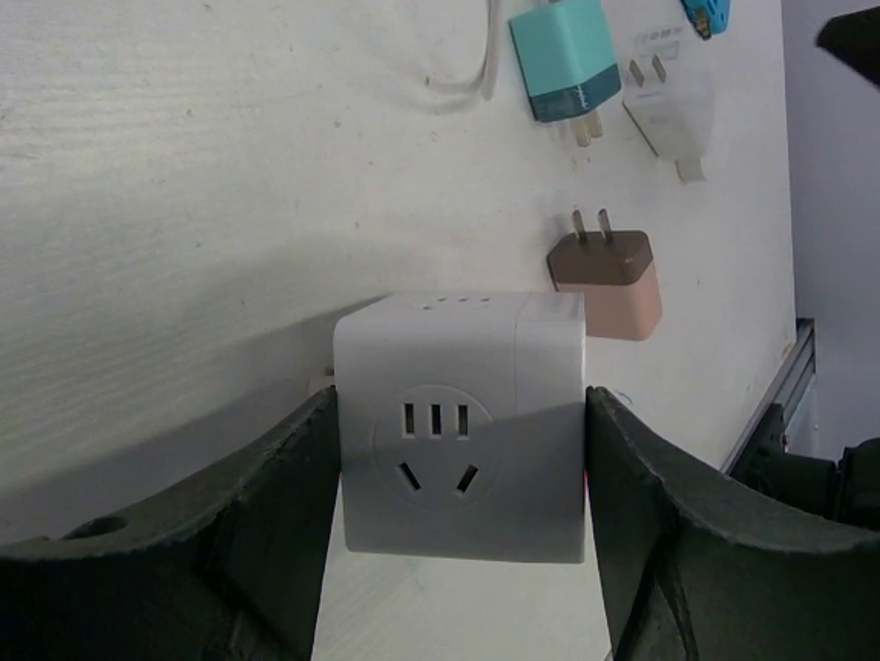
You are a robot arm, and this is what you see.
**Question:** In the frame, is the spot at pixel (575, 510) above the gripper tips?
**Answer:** Nope

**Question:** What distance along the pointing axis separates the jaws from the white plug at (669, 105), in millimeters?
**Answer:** 204

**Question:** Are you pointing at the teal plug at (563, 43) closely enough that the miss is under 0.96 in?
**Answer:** Nope

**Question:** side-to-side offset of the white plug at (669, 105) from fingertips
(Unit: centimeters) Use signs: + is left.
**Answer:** -9.9

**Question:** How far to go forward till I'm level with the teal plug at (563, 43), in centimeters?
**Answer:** 15.4

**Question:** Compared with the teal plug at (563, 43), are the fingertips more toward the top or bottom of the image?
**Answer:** Bottom

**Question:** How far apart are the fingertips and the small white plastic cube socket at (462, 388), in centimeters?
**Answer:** 1.7

